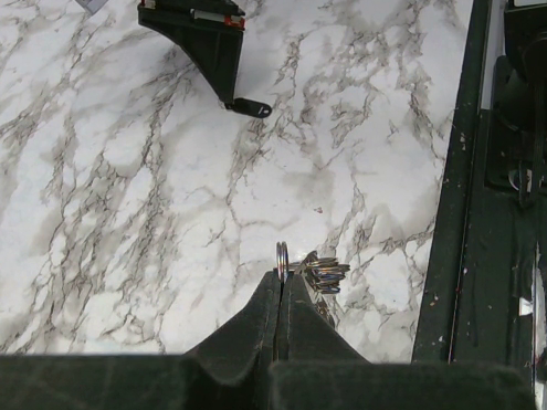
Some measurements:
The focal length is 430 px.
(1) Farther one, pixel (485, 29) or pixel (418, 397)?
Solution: pixel (485, 29)
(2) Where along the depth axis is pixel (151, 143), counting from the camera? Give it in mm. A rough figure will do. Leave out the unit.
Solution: 483
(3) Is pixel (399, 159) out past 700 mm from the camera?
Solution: no
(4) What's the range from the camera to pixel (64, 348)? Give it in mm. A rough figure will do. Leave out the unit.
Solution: 360
